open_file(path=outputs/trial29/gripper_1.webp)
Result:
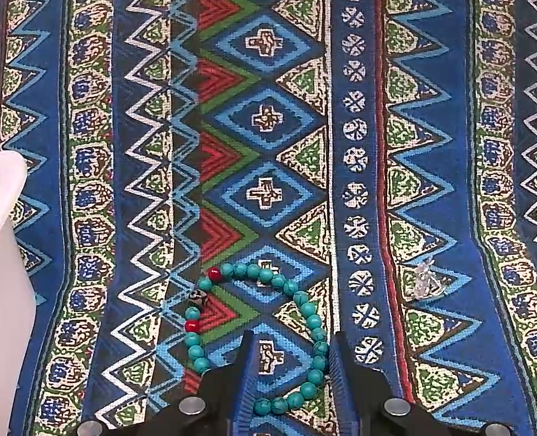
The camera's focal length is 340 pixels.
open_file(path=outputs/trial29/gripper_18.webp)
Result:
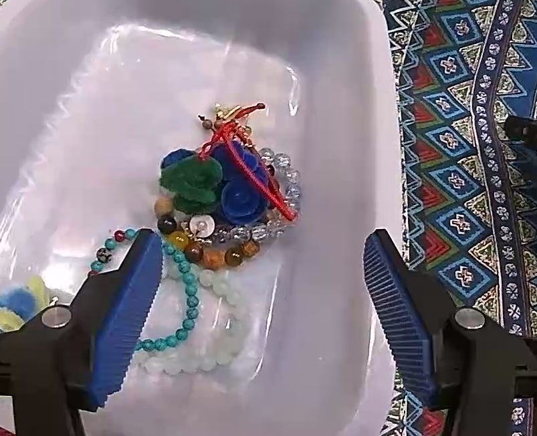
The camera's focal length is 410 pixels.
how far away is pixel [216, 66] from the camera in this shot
26.5 centimeters
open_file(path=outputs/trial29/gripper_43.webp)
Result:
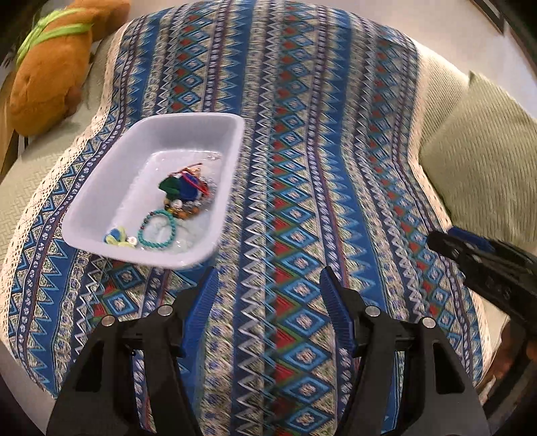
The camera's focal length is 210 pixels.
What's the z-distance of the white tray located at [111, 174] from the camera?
23.8 centimeters
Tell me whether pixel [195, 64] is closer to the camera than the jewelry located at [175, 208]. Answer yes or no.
no
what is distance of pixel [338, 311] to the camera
8.3 centimeters
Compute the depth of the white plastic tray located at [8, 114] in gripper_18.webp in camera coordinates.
17.6 centimeters
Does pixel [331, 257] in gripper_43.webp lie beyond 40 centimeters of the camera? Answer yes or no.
no
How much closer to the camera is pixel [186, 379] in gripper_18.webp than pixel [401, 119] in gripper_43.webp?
18.5 centimeters
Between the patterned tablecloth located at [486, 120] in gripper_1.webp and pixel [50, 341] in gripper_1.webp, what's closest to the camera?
pixel [50, 341] in gripper_1.webp
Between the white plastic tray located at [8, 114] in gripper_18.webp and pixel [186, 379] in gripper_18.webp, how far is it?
15.8 centimeters
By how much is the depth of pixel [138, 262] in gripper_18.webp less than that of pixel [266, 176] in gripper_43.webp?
22.2 centimeters
